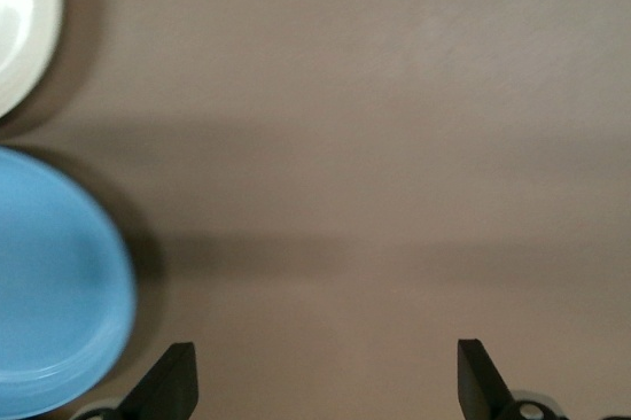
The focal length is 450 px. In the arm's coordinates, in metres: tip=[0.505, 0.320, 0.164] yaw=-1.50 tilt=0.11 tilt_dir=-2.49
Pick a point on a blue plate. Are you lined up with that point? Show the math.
Blue plate: pixel (61, 277)
Spot straight below the gripper: (326, 218)
Offset right in the image ≈ -0.191 m
Offset up in the image ≈ -0.036 m
Image right, in the arm's axes = (cos(yaw), sin(yaw)) = (cos(-1.50), sin(-1.50)) = (0.071, -0.997)
Image up, in the arm's axes = (-sin(yaw), cos(yaw)) = (0.997, 0.071)
Move = offset right * image right + offset up * image up = -0.191 * (0.071, -0.997) + (-0.036) * (0.997, 0.071) = (-0.049, 0.188) m
Target = tip + move = (0.505, 0.320) + (-0.049, 0.188) = (0.456, 0.508) m
Distance to move = sqrt((-0.049)^2 + 0.188^2) = 0.194 m
Lined up (within 0.02 m)? 0.194 >= 0.02, so no
